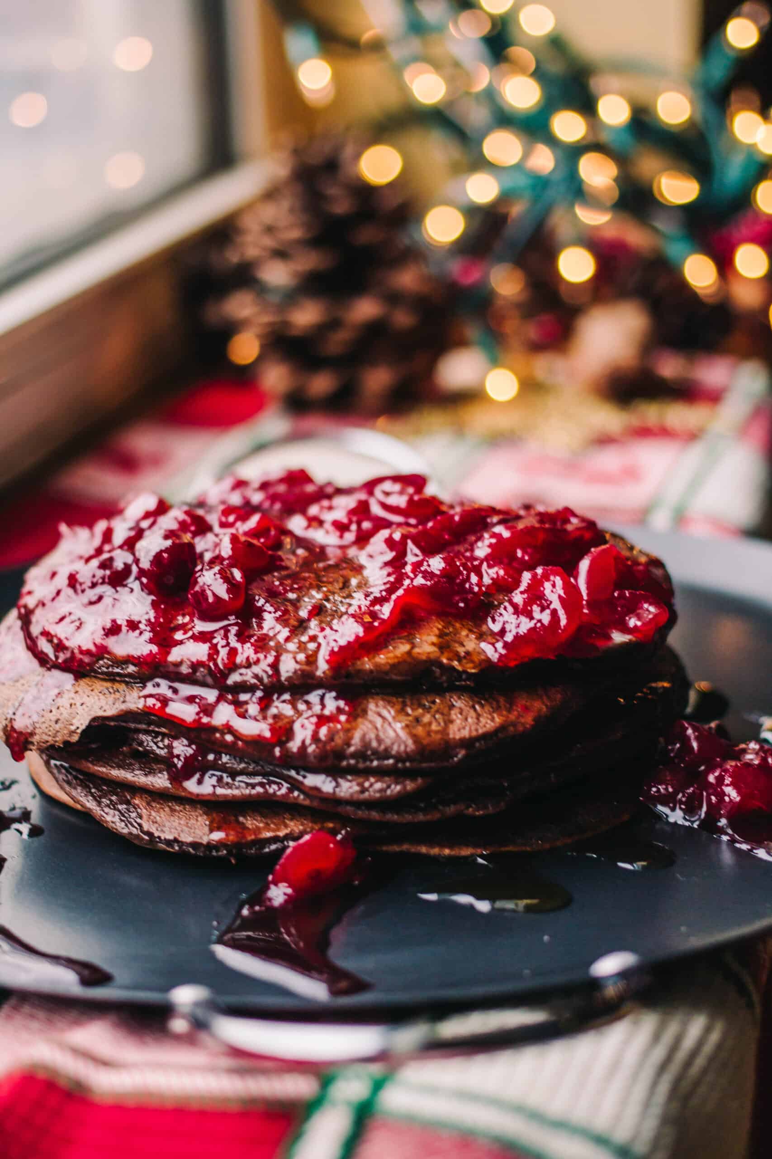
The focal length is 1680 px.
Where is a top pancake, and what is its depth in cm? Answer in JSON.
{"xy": [329, 594], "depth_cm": 29.2}
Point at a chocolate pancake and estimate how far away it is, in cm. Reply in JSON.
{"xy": [330, 800], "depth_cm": 27.5}
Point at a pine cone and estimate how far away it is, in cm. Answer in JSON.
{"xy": [329, 285], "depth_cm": 57.1}
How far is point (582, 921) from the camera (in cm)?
26.7
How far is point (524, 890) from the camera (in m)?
0.273
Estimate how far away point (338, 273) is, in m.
0.571
